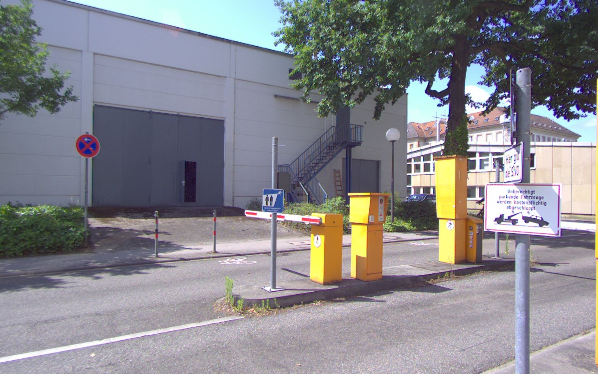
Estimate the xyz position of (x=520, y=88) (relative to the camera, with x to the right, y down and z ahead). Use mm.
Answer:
(1371, -587, 2331)

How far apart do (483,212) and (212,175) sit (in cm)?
1642

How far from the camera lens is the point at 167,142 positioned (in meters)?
16.6

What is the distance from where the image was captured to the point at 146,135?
1617cm

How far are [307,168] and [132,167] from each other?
29.8ft

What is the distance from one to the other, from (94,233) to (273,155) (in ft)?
36.1

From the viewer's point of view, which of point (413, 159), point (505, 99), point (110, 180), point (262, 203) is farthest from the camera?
point (413, 159)

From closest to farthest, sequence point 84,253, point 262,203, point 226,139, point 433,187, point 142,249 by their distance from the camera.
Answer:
point 262,203, point 433,187, point 84,253, point 142,249, point 226,139

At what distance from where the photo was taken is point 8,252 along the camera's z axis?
313 inches

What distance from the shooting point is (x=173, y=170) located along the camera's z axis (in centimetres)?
1683

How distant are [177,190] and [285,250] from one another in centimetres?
945

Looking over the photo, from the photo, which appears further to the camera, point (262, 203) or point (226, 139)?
point (226, 139)

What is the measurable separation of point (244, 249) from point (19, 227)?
17.4 ft

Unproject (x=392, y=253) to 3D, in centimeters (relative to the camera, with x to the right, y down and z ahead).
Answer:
(229, 157, 912)

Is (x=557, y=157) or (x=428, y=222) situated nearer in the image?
(x=428, y=222)

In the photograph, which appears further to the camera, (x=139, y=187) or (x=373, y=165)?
(x=373, y=165)

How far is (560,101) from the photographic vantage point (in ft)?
56.8

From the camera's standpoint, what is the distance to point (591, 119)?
3046mm

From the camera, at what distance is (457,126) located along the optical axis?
52.4ft

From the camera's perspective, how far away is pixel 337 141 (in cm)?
2026

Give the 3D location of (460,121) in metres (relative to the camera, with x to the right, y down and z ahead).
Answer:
(6.92, -2.70, 16.04)

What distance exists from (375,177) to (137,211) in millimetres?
14999

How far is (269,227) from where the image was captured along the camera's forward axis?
1271 cm
